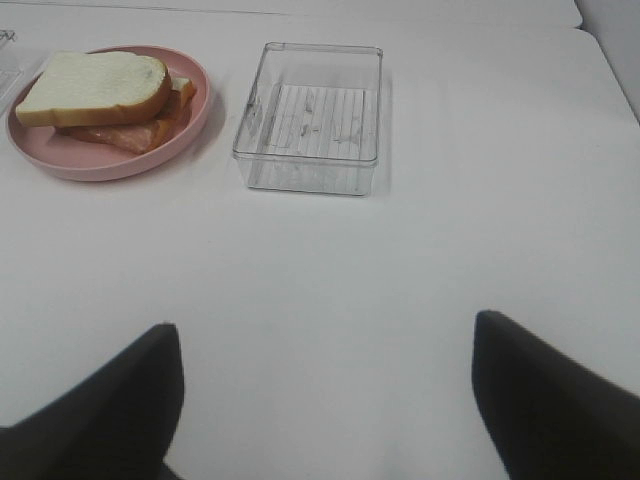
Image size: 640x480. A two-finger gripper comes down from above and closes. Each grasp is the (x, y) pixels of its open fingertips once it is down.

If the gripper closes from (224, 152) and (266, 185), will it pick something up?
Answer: No

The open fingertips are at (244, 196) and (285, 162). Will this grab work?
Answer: Yes

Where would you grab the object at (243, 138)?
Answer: [[219, 185], [268, 152]]

